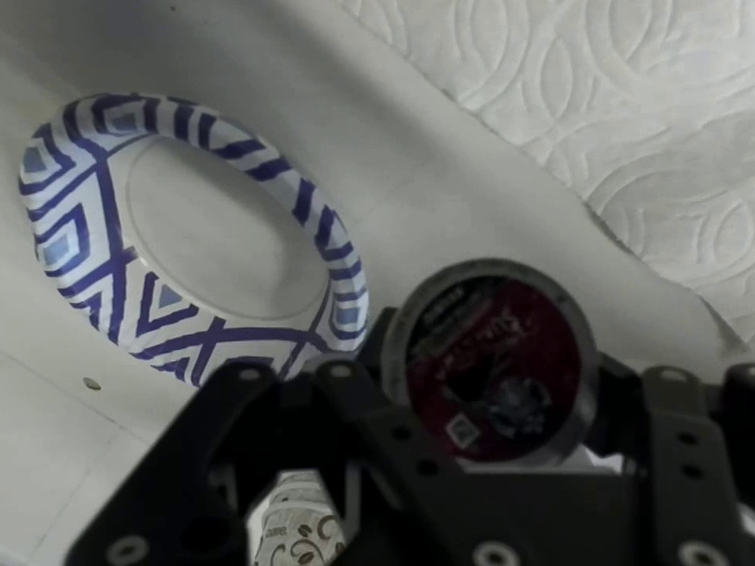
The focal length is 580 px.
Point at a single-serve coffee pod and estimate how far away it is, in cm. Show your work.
Pixel: (490, 350)
Opposite edges: (416, 289), (582, 440)
Size in the image = √((582 − 416)² + (440 − 289)²) = 224 px
Actual size ≈ 5.3 cm
Distance = focal length × actual size ÷ size in the image = 580 × 5.3 ÷ 224 = 13.7 cm
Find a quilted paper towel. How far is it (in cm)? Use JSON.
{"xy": [668, 99], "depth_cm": 17.3}
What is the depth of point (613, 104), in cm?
17.8
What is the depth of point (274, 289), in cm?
27.5
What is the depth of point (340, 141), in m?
0.217
